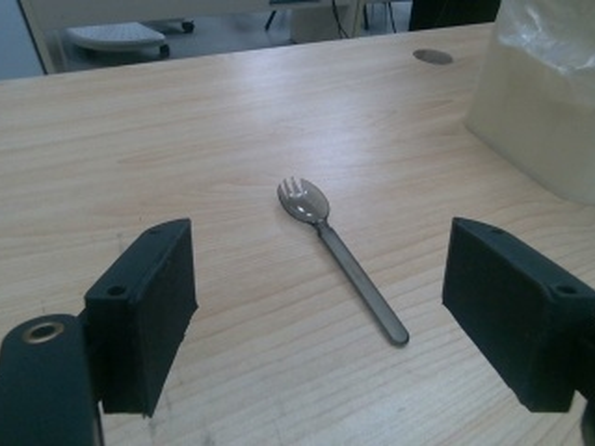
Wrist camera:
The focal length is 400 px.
- For this photo, is the surface at (238, 190) or the surface at (456, 426) closer to the camera?
= surface at (456, 426)
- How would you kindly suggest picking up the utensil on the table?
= Please grip it gently around the middle of its handle, as thin plastic could crack if squeezed hard.
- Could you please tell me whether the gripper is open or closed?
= It is open.
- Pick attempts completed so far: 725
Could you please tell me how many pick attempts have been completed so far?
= 725 pick attempts
- Checking: how far is the surface at (456, 426) from the surface at (385, 118)? Measure in inches.
= 10.9
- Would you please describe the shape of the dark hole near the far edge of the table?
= Round, looking oval at this angle.
- Say how far the surface at (406, 78) is from the spork seen at (337, 257). Measure in inches.
= 11.6
- What's the depth to the spork seen at (337, 257)? Measure in inches.
= 9.4
